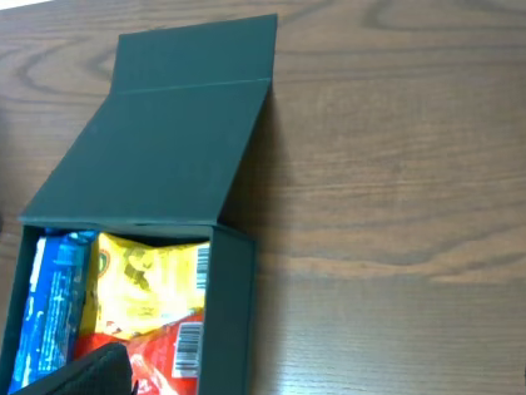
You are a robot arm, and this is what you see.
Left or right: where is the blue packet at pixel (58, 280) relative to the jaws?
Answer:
left
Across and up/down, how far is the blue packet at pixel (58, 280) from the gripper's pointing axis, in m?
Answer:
0.23m left and 0.12m down
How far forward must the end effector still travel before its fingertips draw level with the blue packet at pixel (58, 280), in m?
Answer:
0.22m
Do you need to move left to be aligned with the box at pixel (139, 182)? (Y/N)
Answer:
Y
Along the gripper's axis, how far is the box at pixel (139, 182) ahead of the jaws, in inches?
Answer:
11in
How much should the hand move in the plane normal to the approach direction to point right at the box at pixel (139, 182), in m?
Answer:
0.16m left and 0.04m down
